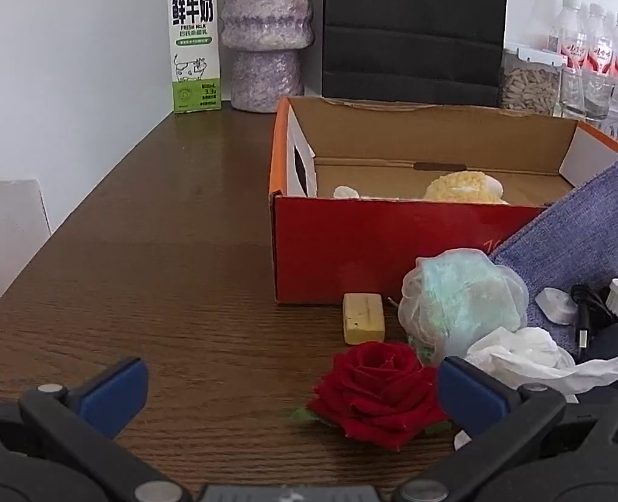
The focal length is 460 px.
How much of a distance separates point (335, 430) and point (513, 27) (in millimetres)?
711

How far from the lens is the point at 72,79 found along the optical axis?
27.51 inches

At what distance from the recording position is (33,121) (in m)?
0.74

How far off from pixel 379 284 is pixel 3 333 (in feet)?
0.76

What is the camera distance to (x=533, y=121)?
427 millimetres

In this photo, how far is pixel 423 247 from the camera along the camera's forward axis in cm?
24.2

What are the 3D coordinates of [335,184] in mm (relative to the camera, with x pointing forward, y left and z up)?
(413, -24, 61)

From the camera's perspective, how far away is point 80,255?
0.31 meters

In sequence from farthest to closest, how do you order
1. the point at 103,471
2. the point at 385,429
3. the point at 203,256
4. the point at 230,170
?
the point at 230,170 > the point at 203,256 > the point at 385,429 > the point at 103,471

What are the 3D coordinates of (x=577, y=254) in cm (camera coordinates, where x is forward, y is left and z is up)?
(23.7, -16.0, -0.2)

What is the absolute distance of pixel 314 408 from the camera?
0.595 feet

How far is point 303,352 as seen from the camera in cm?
23.6

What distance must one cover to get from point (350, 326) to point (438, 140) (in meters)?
0.28

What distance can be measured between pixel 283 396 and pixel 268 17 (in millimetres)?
504

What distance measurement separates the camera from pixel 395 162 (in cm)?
45.3

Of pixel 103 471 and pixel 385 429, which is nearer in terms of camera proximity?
pixel 103 471

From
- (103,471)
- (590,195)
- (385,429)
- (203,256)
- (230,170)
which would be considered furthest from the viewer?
(230,170)

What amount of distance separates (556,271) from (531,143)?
0.25m

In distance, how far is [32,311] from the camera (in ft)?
0.82

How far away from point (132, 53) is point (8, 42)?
27.6 cm

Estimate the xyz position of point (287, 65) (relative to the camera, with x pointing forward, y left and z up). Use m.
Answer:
(0.605, 0.029, 0.261)

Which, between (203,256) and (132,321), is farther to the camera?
(203,256)
